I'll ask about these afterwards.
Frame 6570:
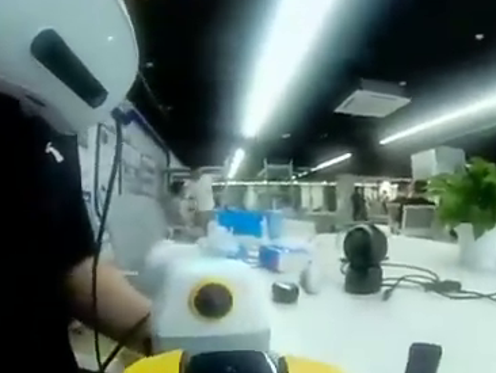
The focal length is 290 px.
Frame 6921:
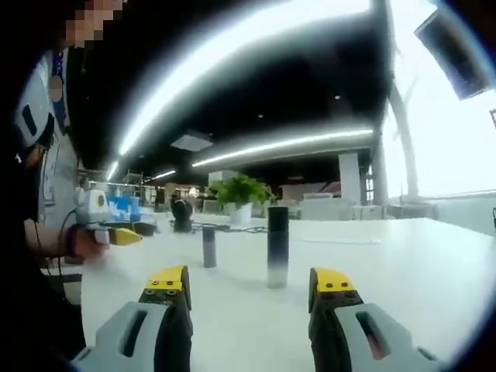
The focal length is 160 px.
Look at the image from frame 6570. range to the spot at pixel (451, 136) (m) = 3.82
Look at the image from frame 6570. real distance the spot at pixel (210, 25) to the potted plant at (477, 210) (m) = 2.69
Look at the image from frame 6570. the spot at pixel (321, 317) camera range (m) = 0.40
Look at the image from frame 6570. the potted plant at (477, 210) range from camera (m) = 0.57
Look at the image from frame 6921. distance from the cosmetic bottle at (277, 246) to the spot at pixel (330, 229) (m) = 0.58
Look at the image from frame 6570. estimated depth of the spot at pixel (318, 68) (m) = 3.19
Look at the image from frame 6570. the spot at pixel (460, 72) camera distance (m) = 2.53
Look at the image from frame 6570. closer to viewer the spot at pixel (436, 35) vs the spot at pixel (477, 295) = spot at pixel (477, 295)
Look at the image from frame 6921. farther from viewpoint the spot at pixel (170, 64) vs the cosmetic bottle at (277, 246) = spot at pixel (170, 64)
